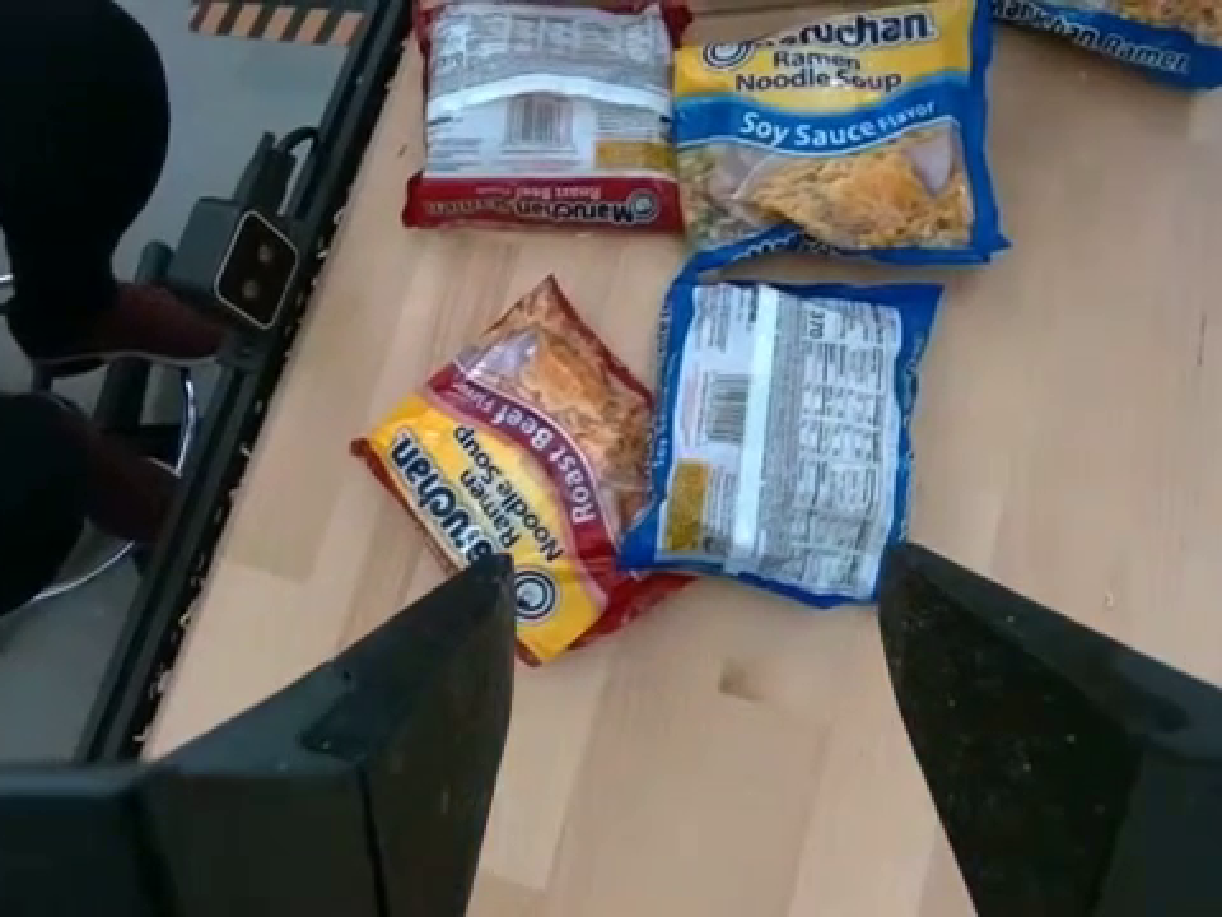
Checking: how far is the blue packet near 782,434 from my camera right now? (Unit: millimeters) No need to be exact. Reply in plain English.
Looks like 320 mm.

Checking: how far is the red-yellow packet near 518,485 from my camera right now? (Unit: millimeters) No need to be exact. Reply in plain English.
Looks like 330 mm.

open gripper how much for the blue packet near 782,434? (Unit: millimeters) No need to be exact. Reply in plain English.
That'd be about 99 mm.

